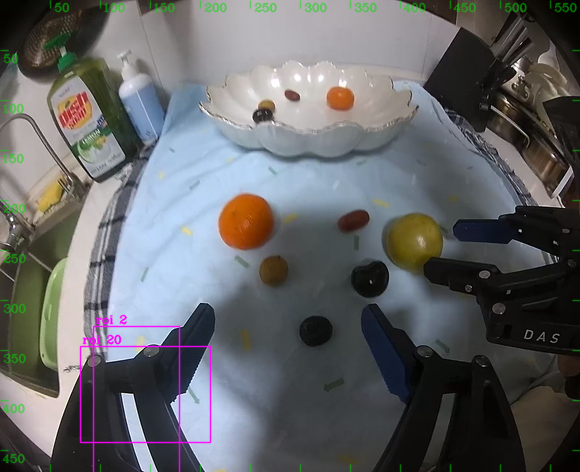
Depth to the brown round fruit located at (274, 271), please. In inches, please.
Somewhere near 6.2 inches.
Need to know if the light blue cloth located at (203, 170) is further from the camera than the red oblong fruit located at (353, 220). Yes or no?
yes
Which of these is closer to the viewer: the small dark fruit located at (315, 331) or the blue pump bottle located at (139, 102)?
The small dark fruit is the nearer one.
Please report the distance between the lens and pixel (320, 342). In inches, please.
5.4 inches, roughly.
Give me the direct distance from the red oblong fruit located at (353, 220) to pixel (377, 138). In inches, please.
I'd say 3.7 inches.
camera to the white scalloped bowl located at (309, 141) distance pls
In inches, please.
About 7.3 inches from the camera.
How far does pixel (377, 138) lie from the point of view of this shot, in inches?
That's 7.6 inches.
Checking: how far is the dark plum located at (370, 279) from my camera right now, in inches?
5.7 inches.
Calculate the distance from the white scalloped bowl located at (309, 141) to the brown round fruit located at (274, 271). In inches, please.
It comes to 4.7 inches.
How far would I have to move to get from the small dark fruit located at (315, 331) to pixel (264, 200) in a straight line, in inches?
Roughly 4.2 inches.
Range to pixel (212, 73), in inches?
The depth is 11.6 inches.
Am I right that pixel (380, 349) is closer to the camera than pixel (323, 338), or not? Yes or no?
yes
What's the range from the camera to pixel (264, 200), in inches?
That's 6.9 inches.
